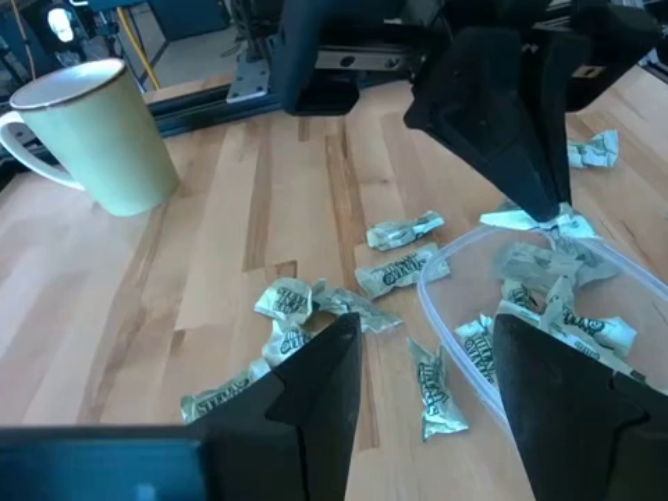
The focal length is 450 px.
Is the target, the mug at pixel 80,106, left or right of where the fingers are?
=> Left, no doubt.
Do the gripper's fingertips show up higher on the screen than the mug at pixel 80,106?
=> No.
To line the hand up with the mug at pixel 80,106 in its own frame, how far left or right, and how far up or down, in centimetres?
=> Move the gripper 25 cm left and 5 cm up.
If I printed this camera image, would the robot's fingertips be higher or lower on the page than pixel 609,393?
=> The robot's fingertips are higher in the camera image.
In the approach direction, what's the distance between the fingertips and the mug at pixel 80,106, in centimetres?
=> 27 cm ahead.
